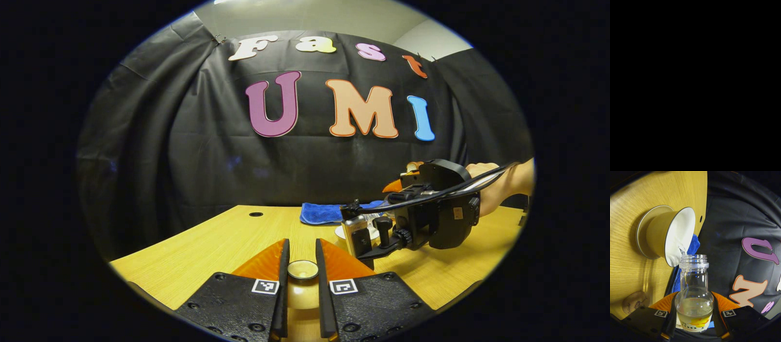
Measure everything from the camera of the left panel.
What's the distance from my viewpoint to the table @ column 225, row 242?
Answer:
About 27.7 centimetres
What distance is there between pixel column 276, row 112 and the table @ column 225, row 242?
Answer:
About 54.1 centimetres
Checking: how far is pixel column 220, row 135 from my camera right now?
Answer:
About 61.3 centimetres
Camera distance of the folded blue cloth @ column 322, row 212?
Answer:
About 45.2 centimetres
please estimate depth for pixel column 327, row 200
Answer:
About 65.4 centimetres
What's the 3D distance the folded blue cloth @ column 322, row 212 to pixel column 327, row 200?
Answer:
About 20.7 centimetres
